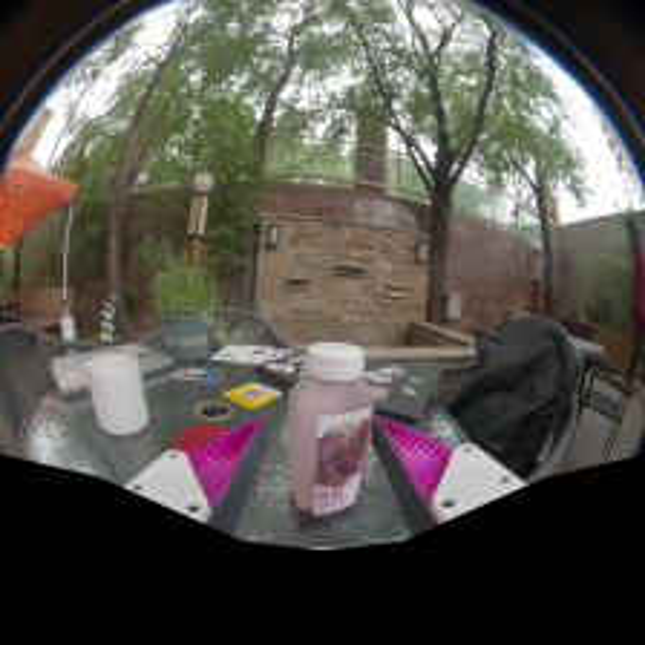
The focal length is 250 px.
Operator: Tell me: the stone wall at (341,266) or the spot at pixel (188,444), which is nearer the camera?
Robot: The spot at pixel (188,444)
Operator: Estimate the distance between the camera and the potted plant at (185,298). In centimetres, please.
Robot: 55.6 centimetres
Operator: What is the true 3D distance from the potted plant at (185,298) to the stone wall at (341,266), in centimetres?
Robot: 286.0 centimetres
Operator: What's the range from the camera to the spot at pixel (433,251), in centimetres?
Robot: 340.4 centimetres
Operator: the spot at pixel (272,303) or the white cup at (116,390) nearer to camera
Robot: The white cup at (116,390)
